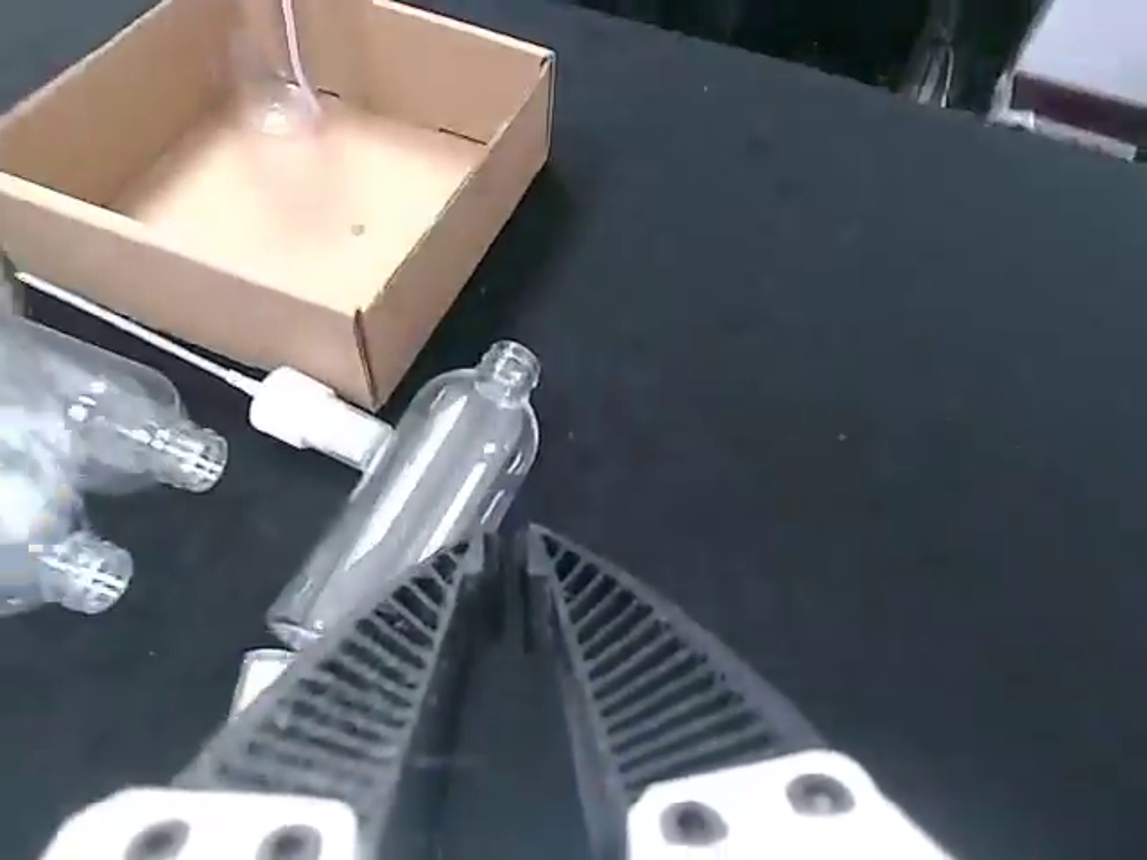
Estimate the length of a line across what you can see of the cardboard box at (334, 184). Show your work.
Physical size ≈ 15.1 cm
Endpoints: (48, 82), (492, 241)
Apparent size = √((492 − 48)² + (241 − 82)²) = 472 px
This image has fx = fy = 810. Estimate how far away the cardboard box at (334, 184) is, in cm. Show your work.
Distance = focal length × physical size / apparent size = 810 × 15.1 / 472 = 25.9 cm
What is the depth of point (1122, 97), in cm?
132.7
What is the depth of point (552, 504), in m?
0.249
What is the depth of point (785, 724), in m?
0.089
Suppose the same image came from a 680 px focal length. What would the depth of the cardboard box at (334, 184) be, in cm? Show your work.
Distance = focal length × physical size / apparent size = 680 × 15.1 / 472 = 21.8 cm
